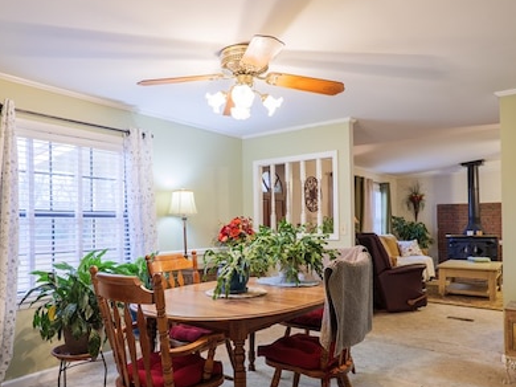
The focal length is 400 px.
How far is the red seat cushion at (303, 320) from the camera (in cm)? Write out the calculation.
Opposite edges: (286, 323), (321, 323)
Actual span ~ 26.2 cm
Apparent span = 321 - 286 = 35 px
Distance = focal length * actual span / apparent span = 400 * 26.2 / 35 = 299.4 cm
